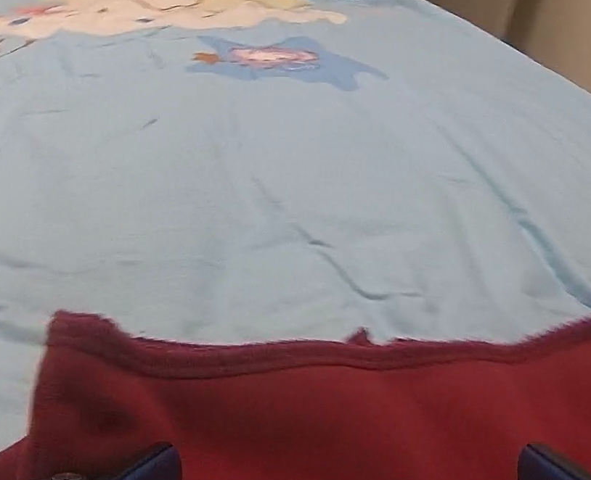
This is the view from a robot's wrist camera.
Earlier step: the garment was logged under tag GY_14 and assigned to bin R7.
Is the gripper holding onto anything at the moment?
It doesn't look like it's gripping anything, though its dark tips are right over some fabric at the bottom of the view.
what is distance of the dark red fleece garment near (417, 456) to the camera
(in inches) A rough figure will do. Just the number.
7
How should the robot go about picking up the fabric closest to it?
Pinch it gently by its hemmed edge and lift slowly so it doesn't bunch up or drag the sheet beneath.
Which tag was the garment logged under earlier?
GY_14
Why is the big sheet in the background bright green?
It isn't green; it's light blue.
